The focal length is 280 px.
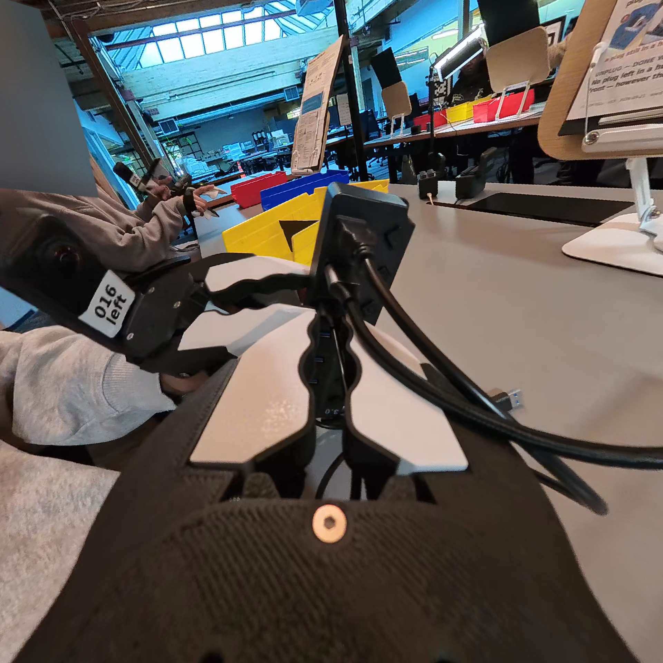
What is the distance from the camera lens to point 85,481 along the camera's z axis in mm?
237

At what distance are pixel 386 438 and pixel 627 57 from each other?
1.474ft

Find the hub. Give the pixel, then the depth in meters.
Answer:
(380, 213), 0.132 meters

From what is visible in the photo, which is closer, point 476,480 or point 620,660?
point 620,660

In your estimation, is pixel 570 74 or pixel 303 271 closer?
pixel 303 271

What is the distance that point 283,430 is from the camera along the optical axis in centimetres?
7.2

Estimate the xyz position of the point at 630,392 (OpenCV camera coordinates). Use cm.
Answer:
(23.1, 4.7, 21.5)

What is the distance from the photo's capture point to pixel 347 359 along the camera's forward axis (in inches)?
4.11

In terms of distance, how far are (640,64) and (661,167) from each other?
2.442m

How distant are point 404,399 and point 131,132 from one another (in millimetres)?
6460

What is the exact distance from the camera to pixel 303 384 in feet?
0.284

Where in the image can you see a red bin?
(258, 190)

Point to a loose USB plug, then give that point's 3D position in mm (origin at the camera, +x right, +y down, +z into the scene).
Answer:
[507, 400], at (144, 56, 228)

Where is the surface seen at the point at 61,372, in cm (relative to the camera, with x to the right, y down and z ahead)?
(-26.3, 3.9, 27.1)

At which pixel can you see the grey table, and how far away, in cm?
(502, 305), 33.3 cm

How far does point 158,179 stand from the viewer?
106.7 centimetres

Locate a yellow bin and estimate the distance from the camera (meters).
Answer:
(265, 233), 0.601 meters

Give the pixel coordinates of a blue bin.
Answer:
[297,186]

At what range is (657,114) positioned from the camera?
257 millimetres

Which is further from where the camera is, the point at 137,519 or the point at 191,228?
the point at 191,228

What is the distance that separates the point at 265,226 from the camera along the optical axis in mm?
599

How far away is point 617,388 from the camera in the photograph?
220 mm

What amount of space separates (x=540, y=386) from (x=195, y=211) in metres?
1.147
